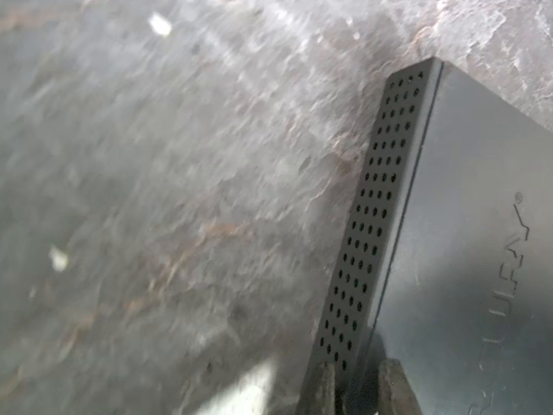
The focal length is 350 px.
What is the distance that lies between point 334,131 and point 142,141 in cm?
5.3

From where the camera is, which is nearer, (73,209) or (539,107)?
(73,209)

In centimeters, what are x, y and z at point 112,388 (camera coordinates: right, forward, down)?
(-3.9, 10.2, 4.1)

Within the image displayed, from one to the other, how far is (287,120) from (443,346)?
79mm

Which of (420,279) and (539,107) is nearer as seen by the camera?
(420,279)

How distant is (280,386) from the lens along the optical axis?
0.115 metres

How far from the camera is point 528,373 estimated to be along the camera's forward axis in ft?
0.363

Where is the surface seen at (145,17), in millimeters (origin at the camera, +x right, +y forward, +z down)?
(-31, 96, -45)

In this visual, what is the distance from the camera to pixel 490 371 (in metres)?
0.105

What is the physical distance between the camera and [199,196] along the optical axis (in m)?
0.103

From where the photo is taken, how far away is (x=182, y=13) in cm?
9.8

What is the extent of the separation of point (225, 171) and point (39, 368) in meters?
0.059

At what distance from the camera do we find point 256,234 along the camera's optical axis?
0.108m

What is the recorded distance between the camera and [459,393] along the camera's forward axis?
4.01 inches

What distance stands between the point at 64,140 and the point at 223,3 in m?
0.050

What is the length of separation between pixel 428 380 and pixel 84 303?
0.092m

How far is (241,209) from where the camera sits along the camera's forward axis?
0.106 meters

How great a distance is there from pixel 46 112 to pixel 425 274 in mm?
100

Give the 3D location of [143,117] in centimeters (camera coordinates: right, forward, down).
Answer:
(-3.2, 9.8, -2.2)

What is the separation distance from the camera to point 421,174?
0.093 m
